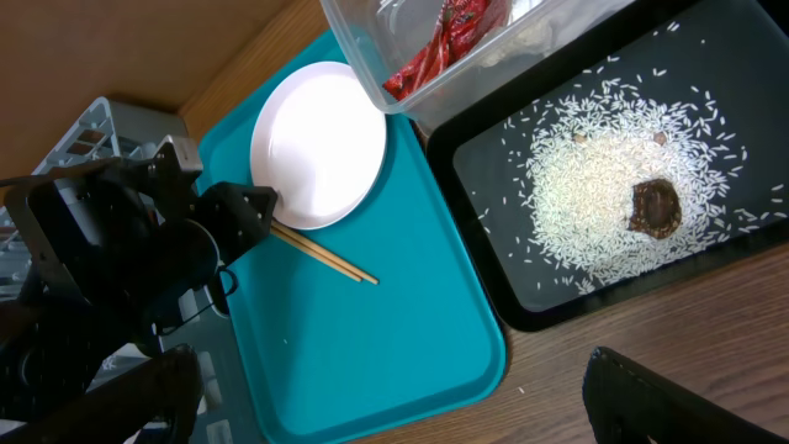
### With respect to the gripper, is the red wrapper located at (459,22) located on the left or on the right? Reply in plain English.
Right, as far as I can tell.

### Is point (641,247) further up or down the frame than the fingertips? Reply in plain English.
In the frame, point (641,247) appears further up.

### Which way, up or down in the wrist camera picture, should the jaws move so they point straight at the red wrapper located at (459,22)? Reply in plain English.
It's up.

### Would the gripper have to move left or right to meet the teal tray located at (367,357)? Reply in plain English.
That's left.

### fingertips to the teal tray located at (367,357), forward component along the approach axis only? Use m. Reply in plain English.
The teal tray located at (367,357): 0.242 m.

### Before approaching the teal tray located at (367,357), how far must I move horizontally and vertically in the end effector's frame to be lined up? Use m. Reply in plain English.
To center the teal tray located at (367,357) on the tool axis, the gripper moves 0.025 m left and 0.226 m down.

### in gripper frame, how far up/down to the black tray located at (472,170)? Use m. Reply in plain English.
The TCP, moving up or down in the end effector's frame to center on the black tray located at (472,170), needs to go 0.041 m down.

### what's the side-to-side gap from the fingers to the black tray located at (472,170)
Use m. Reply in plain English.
For the black tray located at (472,170): 0.073 m right.

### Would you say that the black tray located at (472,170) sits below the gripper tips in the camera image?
No.

